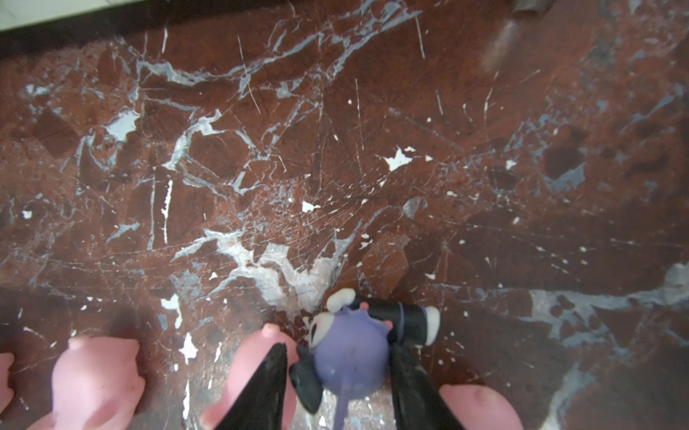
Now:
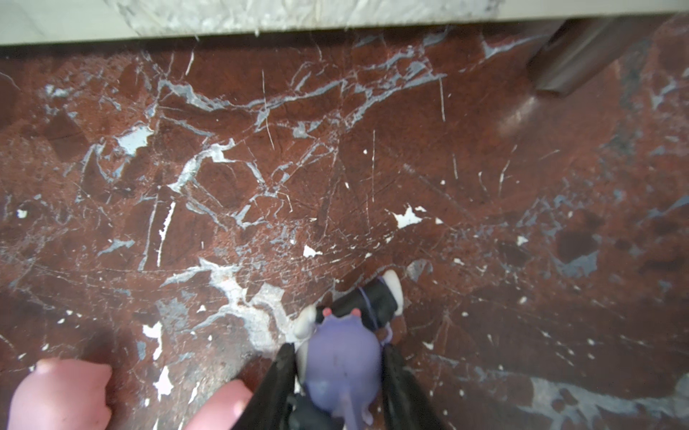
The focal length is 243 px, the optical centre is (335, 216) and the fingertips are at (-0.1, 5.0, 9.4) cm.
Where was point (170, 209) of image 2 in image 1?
[169, 187]
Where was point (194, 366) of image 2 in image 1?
[214, 329]
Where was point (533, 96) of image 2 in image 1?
[511, 19]
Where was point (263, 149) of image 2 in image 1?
[250, 115]
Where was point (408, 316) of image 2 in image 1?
[408, 252]
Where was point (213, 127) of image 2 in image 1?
[197, 101]
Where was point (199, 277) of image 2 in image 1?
[207, 247]
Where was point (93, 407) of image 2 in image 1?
[128, 376]
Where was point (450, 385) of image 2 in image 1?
[454, 308]
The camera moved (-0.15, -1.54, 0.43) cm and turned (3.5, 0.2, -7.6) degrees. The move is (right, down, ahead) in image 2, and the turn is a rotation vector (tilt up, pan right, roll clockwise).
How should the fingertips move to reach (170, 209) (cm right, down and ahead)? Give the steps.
Match in image 1: (169, 187)
Lens distortion: small
Corrected for the turn = (169, 187) rotated by (-3.5, -0.2, 7.6) degrees = (173, 180)
Parallax in y = 180 - 209 = -29 px
Pixels from centre = 180 - 216 = -36 px
Depth = (focal length * move down - pixels from centre * move ahead) / parallax = (243 * (-1.54) - (-36) * 0.43) / (-29) = (-374.22 - (-15.48)) / (-29) = -358.74 / (-29) = 12.4 cm
Right of the camera = (x - centre x) * depth / focal length = (170 - 335) * 12.4 / 243 = -8.4 cm
Down from the camera = (y - centre y) * depth / focal length = (209 - 216) * 12.4 / 243 = -0.4 cm
Offset = (right, down, depth) - fingertips = (-8.4, -0.4, 12.4) - (-0.1, 5.0, 9.4) = (-8.3, -5.4, 3.0) cm
Between the fingers? no
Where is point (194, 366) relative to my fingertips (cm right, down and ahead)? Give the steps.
Match in image 1: (214, 329)
Lens distortion: small
Corrected for the turn = (214, 329) rotated by (-3.5, -0.2, 7.6) degrees = (194, 330)
Parallax in y = 330 - 366 = -36 px
Pixels from centre = 330 - 216 = 114 px
Depth = (focal length * move down - pixels from centre * move ahead) / parallax = (243 * (-1.54) - 114 * 0.43) / (-36) = (-374.22 - 49.02) / (-36) = -423.24 / (-36) = 11.8 cm
Right of the camera ~ -6.8 cm
Down from the camera ~ 6.8 cm
Offset = (right, down, depth) - fingertips = (-6.8, 6.8, 11.8) - (-0.1, 5.0, 9.4) = (-6.7, 1.8, 2.4) cm
Between the fingers? no
